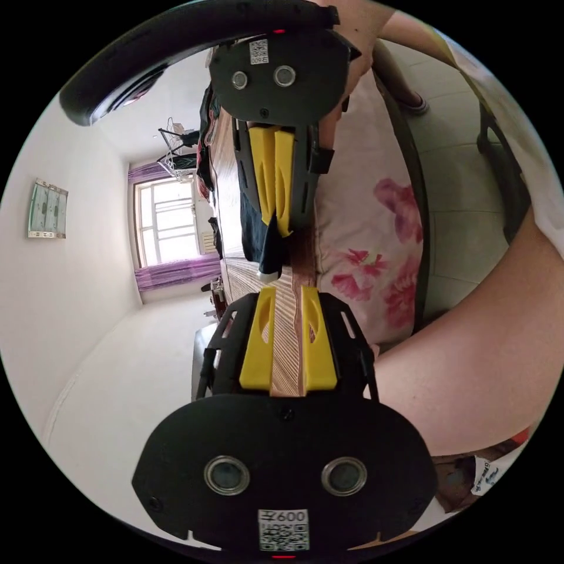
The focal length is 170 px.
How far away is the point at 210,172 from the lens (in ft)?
4.014

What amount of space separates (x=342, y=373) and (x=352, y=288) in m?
0.201

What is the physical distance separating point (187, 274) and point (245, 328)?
470.9cm

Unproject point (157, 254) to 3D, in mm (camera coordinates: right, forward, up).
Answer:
(-3576, 3763, 936)

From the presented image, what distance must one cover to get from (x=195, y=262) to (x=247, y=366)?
184.10 inches

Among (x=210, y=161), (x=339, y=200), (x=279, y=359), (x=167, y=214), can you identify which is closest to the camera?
(x=339, y=200)

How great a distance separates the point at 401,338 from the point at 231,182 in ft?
2.796

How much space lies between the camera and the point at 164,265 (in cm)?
370.4

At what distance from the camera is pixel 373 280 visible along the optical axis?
23.7cm

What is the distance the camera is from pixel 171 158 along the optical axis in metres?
2.210

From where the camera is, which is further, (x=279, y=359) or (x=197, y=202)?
(x=197, y=202)

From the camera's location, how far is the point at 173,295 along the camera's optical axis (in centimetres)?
396.5

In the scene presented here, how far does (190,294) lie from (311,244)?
4.705m

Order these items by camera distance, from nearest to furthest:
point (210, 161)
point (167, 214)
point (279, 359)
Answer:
point (279, 359) → point (210, 161) → point (167, 214)

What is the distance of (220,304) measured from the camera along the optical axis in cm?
269.5

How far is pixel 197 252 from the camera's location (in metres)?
4.216

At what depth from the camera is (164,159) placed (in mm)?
2156

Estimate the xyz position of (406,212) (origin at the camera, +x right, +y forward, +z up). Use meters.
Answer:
(0.193, 0.206, 0.119)

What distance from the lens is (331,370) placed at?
0.218 ft

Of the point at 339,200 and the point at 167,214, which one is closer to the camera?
the point at 339,200

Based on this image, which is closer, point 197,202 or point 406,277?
point 406,277

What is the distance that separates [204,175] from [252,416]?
5.843 feet

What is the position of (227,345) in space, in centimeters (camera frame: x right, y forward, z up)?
(-2.9, 7.7, -2.9)
